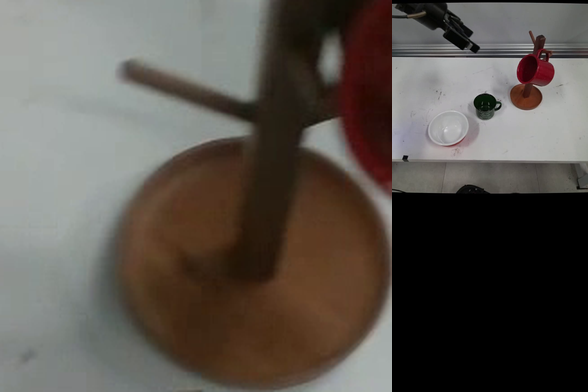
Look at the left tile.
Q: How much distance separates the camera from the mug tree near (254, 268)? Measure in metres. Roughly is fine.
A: 0.56 metres
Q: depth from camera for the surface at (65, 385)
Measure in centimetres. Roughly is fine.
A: 55 centimetres
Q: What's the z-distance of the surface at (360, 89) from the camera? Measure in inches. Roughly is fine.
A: 14 inches
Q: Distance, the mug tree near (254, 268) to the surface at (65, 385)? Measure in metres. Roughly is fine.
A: 0.11 metres
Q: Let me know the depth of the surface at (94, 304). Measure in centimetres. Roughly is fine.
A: 58 centimetres
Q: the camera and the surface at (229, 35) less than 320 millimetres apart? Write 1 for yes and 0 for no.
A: 0
